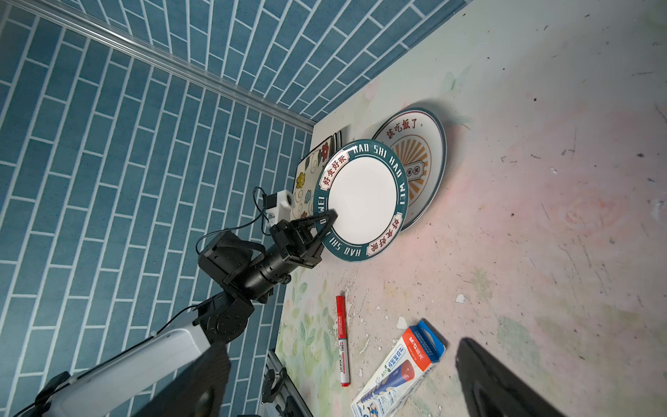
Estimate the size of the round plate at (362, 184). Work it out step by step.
True size: about 17.5 cm
Edges: (360, 140), (360, 261)
Apparent size = 261 - 140 = 121 px
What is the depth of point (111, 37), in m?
0.57
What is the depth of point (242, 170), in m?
0.74
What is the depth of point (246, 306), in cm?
36.9
